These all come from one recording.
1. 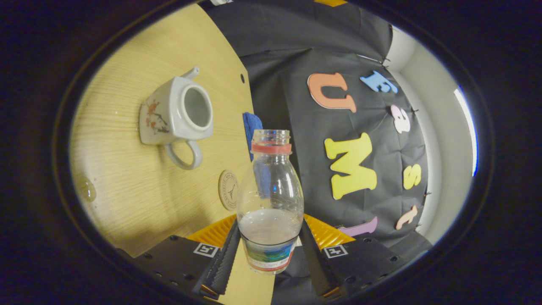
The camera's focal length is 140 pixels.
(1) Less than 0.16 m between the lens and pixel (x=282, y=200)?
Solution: Yes
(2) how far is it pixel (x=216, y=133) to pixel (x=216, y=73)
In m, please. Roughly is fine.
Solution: Approx. 0.23 m
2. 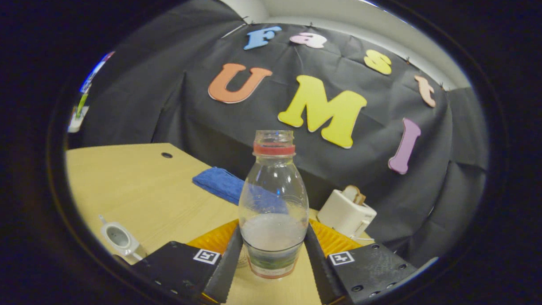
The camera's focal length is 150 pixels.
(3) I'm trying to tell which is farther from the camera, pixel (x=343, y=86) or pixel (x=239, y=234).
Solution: Pixel (x=343, y=86)
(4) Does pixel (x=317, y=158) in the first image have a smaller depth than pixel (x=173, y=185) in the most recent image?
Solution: No
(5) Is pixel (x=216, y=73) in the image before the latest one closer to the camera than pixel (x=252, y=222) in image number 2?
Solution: No
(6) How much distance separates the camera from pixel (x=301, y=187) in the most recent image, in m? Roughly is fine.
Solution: Approx. 0.11 m
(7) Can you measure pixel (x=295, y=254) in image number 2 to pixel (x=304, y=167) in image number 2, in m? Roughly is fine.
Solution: Approx. 0.53 m
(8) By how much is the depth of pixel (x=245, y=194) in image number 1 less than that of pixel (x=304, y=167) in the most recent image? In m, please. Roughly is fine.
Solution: 0.51 m
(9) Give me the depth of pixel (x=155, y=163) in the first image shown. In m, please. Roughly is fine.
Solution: Approx. 0.11 m
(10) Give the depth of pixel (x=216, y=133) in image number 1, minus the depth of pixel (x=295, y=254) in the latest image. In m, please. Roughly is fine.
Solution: 0.15 m
